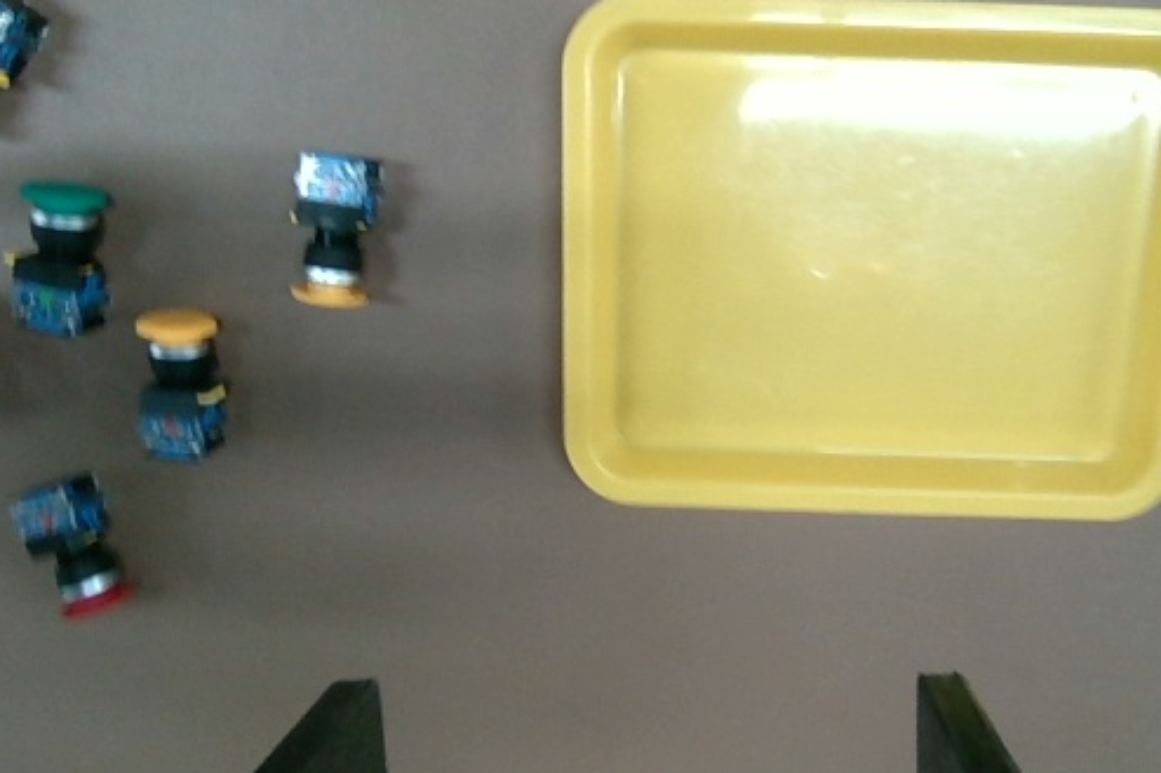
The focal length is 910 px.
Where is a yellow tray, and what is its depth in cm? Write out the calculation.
Location: (889, 245)
Edges: (887, 510), (904, 3)
Size in pixels = sqrt((904 - 887)**2 + (510 - 3)**2) = 507 px
Real size ~ 26.0 cm
Depth = focal length * real size / size in pixels = 910 * 26.0 / 507 = 46.7 cm
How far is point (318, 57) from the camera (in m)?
0.477
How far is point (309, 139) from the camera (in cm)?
48.7
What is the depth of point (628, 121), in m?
0.479
